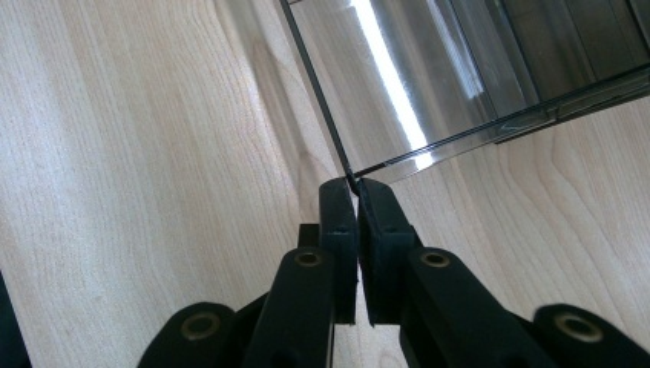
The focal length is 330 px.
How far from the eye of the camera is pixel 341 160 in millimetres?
155

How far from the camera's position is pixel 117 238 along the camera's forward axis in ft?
0.46

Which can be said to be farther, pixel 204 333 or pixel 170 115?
pixel 170 115

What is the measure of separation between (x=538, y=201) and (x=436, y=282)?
13.5 centimetres

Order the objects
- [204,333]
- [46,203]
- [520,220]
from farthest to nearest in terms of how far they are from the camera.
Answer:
[520,220]
[46,203]
[204,333]

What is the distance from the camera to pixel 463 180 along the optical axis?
16.2 centimetres

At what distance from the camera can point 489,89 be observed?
168mm

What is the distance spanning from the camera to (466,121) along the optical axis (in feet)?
0.54

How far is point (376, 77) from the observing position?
0.16 m

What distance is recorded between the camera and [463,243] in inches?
6.26

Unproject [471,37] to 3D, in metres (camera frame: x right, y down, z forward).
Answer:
(0.075, -0.074, 0.169)

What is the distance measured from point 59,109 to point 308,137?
0.11 meters

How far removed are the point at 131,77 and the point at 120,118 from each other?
0.063 feet

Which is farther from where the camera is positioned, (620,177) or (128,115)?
(620,177)

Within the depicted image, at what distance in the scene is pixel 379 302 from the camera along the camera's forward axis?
78 millimetres

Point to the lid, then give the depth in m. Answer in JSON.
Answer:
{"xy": [397, 85], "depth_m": 0.162}

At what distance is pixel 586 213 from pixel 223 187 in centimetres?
18.0

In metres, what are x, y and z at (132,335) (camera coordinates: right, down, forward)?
(-0.079, 0.063, 0.137)
